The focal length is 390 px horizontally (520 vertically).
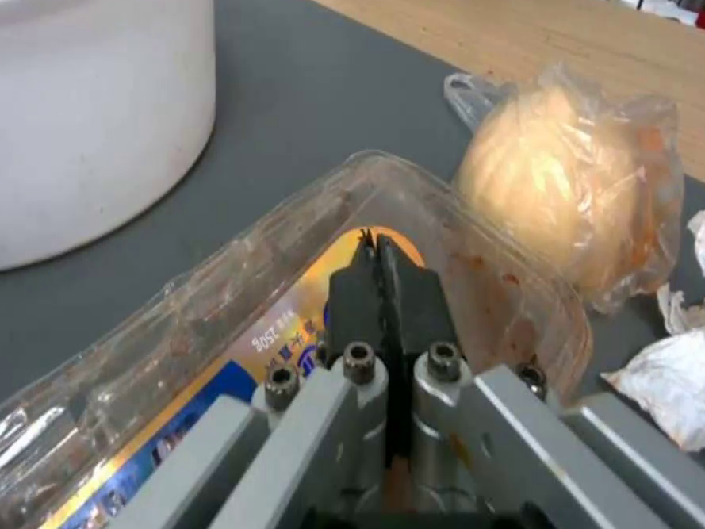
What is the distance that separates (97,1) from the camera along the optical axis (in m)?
0.133

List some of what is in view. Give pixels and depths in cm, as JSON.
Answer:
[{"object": "bowl", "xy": [80, 110], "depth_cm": 14.7}, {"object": "ball", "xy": [557, 190], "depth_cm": 15.6}, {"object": "mat", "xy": [295, 94], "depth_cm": 27.6}]

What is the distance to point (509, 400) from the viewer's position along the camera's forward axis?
0.245 feet

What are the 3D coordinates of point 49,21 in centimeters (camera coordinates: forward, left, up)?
(12.4, 10.2, 6.1)

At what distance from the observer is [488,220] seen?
171 mm

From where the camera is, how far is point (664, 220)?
6.39 inches

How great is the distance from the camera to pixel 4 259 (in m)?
0.161

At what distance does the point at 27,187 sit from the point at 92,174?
23mm

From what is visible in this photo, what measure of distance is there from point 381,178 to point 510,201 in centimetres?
7.4

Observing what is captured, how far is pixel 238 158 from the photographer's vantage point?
231 millimetres

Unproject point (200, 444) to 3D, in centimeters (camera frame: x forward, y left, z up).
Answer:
(7.0, 2.8, -2.5)

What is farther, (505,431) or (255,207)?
(255,207)

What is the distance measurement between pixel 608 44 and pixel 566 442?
1.300ft

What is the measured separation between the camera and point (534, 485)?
67 millimetres

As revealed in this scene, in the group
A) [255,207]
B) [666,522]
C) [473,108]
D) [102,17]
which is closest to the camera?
[666,522]

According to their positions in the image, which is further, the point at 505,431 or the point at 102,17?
the point at 102,17

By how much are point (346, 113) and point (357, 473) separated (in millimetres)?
209

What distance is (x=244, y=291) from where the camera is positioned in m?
0.176
